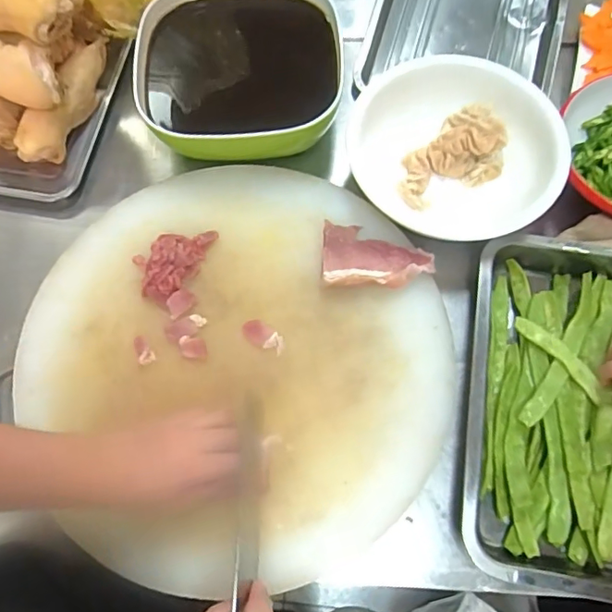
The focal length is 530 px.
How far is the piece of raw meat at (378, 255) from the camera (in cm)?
58.7
